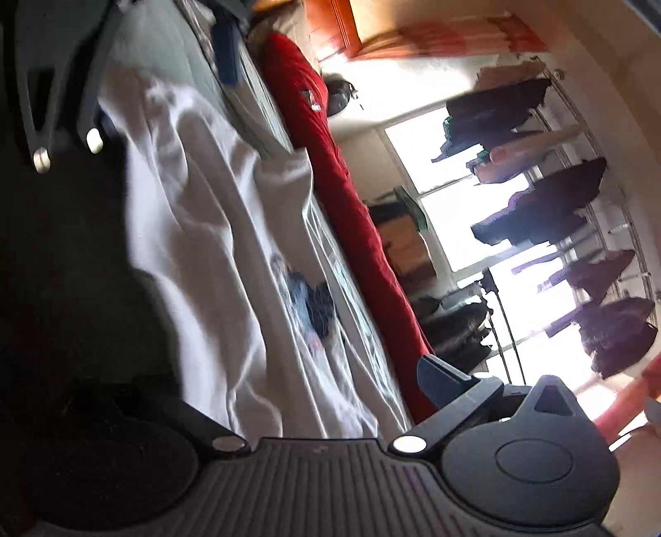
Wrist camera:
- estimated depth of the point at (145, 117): 15.1 cm
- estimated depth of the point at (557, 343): 232.2 cm
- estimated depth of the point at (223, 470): 5.1 cm
